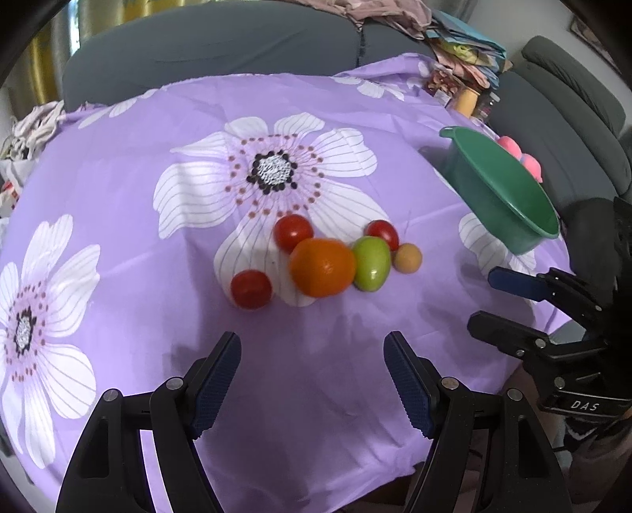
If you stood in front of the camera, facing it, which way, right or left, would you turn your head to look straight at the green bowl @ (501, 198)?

Left

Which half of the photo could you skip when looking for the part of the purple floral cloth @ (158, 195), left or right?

Right

